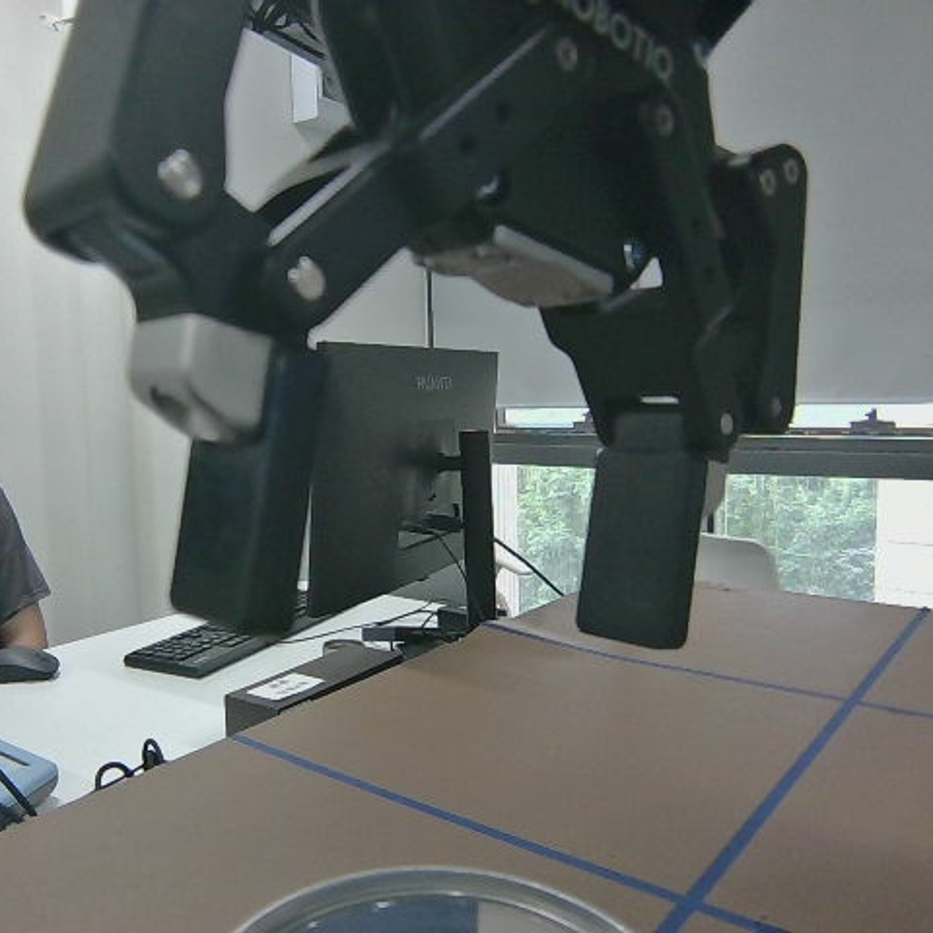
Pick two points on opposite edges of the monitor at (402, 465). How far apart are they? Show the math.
Actual size ≈ 31.7 cm
Endpoints: (400, 587), (404, 346)
Size in the image = √((404 - 400)² + (587 - 346)²) = 241 px
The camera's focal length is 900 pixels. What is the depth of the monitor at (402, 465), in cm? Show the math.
Distance = focal length · actual size / size in the image = 900 · 31.7 / 241 = 118.4 cm
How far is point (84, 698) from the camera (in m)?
1.17
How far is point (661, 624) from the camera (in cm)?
24.1
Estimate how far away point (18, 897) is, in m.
0.54
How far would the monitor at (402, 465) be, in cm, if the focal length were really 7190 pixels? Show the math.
Distance = focal length · actual size / size in the image = 7190 · 31.7 / 241 = 945.7 cm
